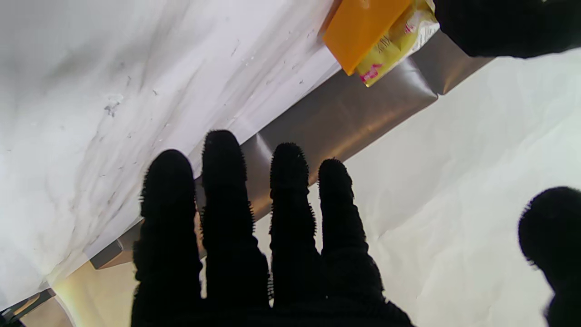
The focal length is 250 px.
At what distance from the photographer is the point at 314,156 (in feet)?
1.93

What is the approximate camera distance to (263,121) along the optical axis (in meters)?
0.55

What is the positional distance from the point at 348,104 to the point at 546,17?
1.349 feet

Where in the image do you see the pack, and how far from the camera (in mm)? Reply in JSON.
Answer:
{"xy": [391, 49], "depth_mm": 275}

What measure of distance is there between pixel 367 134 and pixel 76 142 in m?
0.53

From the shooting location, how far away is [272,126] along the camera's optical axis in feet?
1.97

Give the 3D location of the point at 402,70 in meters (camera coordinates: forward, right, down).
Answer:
(0.580, 0.266, -0.220)

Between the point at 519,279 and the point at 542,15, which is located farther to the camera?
the point at 519,279

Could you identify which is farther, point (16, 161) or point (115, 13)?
point (16, 161)

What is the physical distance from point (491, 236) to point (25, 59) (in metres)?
0.77

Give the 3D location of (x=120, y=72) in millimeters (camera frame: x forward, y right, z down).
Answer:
(172, -118, -64)

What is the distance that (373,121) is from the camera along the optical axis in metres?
0.58

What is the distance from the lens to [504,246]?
0.56 m

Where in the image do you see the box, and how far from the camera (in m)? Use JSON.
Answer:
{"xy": [363, 27], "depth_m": 0.271}

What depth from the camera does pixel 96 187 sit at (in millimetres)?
300

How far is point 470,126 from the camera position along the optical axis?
1.856 feet

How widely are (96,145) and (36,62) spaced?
0.368 ft

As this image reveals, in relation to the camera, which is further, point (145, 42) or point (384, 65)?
point (384, 65)

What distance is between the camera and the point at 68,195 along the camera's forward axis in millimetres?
274
